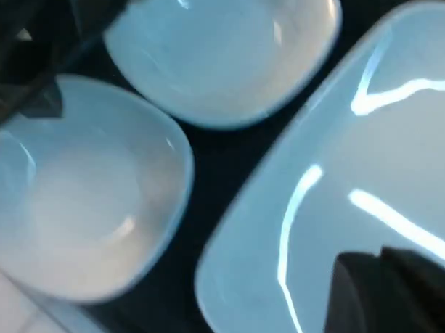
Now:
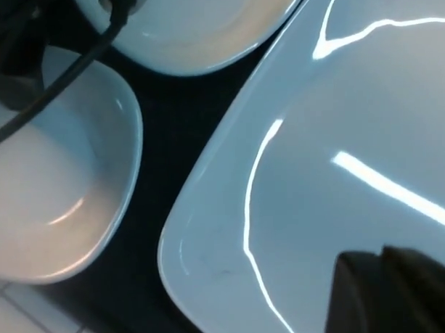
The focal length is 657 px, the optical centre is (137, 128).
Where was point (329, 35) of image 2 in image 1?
[367, 91]
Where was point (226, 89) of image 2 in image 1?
[266, 134]
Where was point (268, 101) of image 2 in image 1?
[306, 147]
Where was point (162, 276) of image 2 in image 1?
[198, 305]
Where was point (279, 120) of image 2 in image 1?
[316, 164]
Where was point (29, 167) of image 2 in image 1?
[78, 193]
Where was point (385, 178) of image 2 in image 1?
[416, 228]
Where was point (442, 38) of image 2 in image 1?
out of view
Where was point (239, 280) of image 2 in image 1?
[271, 315]
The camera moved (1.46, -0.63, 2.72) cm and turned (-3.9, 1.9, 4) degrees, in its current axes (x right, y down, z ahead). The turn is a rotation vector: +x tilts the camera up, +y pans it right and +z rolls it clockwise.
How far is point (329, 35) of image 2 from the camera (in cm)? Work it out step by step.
Match in image 1: (367, 91)
Lens distortion: small
Without the rotation = (367, 91) rotated by (3.9, -1.9, -4) degrees = (340, 31)
Disparity in x = 340 - 329 = 11 px
Pixels from centre = 340 - 137 = 203 px
Depth = (focal length · move right - pixels from centre · move ahead) / disparity = (657 · 1.46 - 203 · 2.72) / 11 = (959.22 - 552.16) / 11 = 407.06 / 11 = 37.0 cm
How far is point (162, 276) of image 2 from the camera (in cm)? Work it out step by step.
Match in image 1: (198, 305)
Lens distortion: small
Without the rotation = (198, 305) rotated by (3.9, -1.9, -4) degrees = (186, 254)
Disparity in x = 186 - 162 = 24 px
Pixels from centre = 186 - 137 = 49 px
Depth = (focal length · move right - pixels from centre · move ahead) / disparity = (657 · 1.46 - 49 · 2.72) / 24 = (959.22 - 133.28) / 24 = 825.94 / 24 = 34.4 cm
